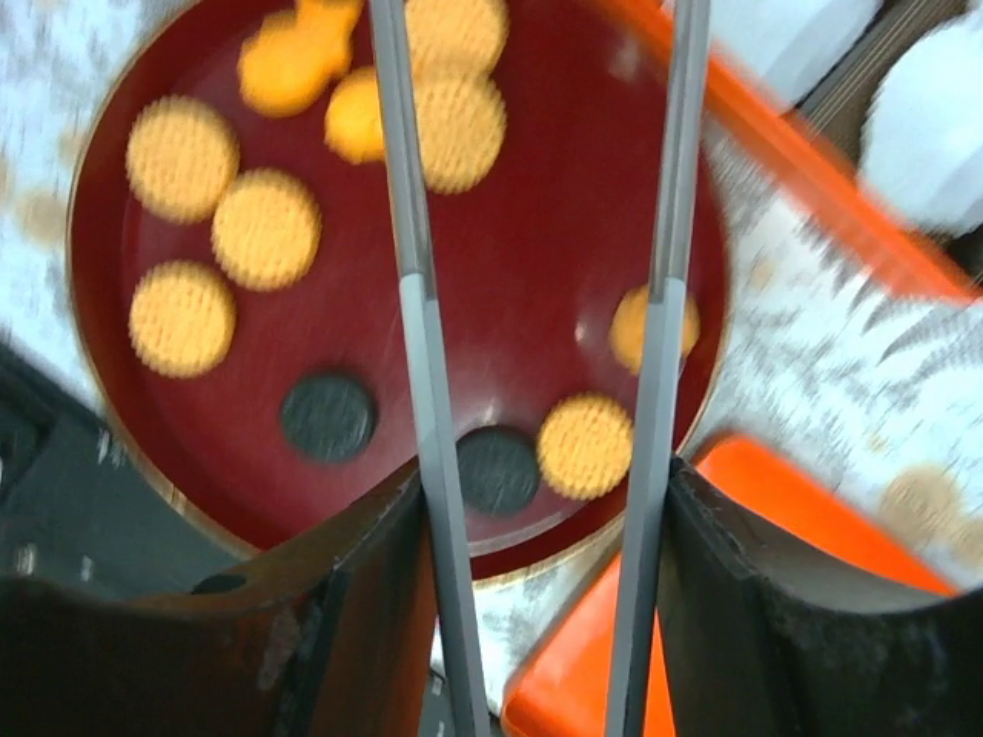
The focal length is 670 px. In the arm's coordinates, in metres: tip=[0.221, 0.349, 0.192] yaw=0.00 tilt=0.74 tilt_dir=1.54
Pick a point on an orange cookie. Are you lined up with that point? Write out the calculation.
Orange cookie: pixel (585, 433)
Going straight down, the gripper lands at: (541, 362)
Error right in the picture ≈ 0.021 m
Error up in the picture ≈ -0.035 m
Picture right, in the arm's axes = (cos(yaw), sin(yaw)) = (cos(0.00), sin(0.00)) = (1.000, 0.000)
Picture up, in the arm's axes = (-sin(yaw), cos(yaw)) = (0.000, 1.000)
Move = error right × picture right + error up × picture up = 0.021 × (1.000, 0.000) + (-0.035) × (0.000, 1.000) = (0.021, -0.035) m
New position = tip + move = (0.221, 0.349) + (0.021, -0.035) = (0.242, 0.314) m
Distance to move = √(0.021² + (-0.035)²) = 0.041 m
Lined up (within 0.02 m)? 0.041 ≥ 0.02, so no
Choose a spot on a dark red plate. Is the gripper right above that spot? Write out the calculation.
Dark red plate: pixel (546, 234)
Going straight down, the gripper lands at: (541, 362)
Error right in the picture ≈ 0.003 m
Error up in the picture ≈ 0.062 m
Picture right, in the arm's axes = (cos(yaw), sin(yaw)) = (cos(0.00), sin(0.00)) = (1.000, 0.000)
Picture up, in the arm's axes = (-sin(yaw), cos(yaw)) = (0.000, 1.000)
Move = error right × picture right + error up × picture up = 0.003 × (1.000, 0.000) + 0.062 × (0.000, 1.000) = (0.003, 0.062) m
New position = tip + move = (0.221, 0.349) + (0.003, 0.062) = (0.224, 0.411) m
Distance to move = √(0.003² + 0.062²) = 0.062 m
Lined up (within 0.02 m)? 0.062 ≥ 0.02, so no
